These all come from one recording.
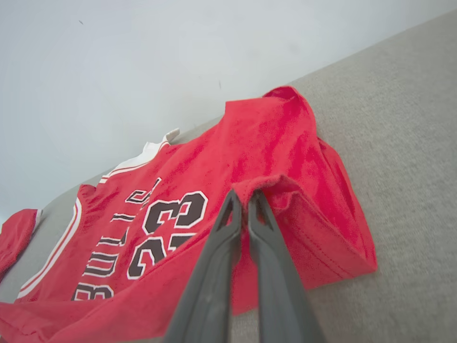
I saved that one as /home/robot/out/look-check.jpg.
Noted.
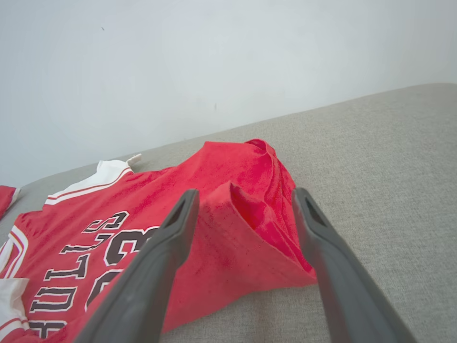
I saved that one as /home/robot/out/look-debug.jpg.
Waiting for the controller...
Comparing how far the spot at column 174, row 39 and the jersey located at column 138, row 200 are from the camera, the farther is the spot at column 174, row 39.
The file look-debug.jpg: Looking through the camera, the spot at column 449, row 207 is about 178mm away.
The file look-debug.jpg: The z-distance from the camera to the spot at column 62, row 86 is 673mm.
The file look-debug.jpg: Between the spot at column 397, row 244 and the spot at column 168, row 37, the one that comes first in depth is the spot at column 397, row 244.
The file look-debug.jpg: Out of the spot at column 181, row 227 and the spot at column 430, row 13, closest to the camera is the spot at column 181, row 227.
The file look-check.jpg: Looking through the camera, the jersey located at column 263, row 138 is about 236mm away.
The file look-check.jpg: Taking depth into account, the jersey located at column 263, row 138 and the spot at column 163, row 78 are 429mm apart.
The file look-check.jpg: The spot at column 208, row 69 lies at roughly 550mm from the camera.
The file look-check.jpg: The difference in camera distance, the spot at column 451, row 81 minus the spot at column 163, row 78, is -382mm.
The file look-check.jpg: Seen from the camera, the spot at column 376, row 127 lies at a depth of 200mm.
